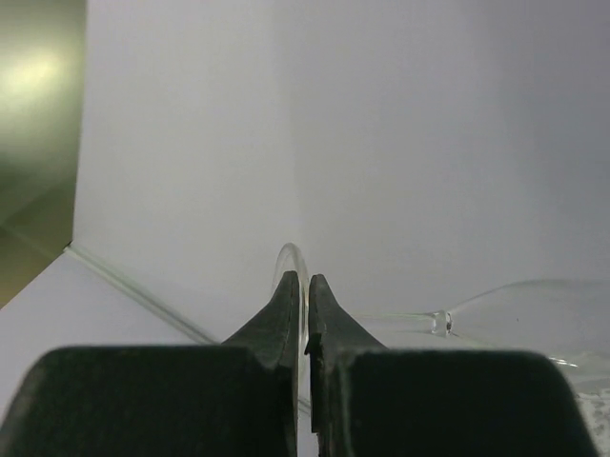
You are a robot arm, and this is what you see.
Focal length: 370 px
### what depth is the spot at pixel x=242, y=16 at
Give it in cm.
Roughly 43.1 centimetres from the viewpoint.

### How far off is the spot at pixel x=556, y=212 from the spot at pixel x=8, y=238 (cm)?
211.6 centimetres or so.

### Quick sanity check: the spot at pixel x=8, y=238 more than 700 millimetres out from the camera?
yes

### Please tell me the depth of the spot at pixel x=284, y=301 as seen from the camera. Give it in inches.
4.2 inches or so.

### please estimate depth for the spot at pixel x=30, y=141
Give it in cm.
Maybe 147.9 centimetres.

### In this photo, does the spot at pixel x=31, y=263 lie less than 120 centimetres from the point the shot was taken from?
no

